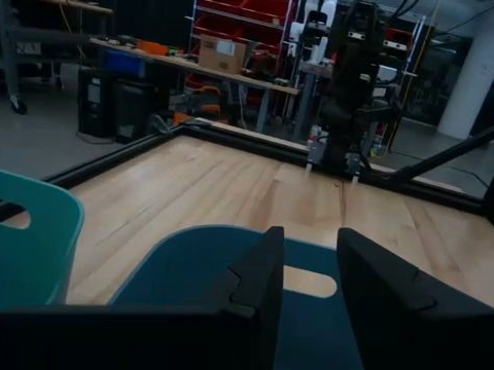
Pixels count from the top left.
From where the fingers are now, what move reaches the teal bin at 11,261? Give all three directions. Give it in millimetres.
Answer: Approximately 219 mm left, 83 mm down and 120 mm forward.
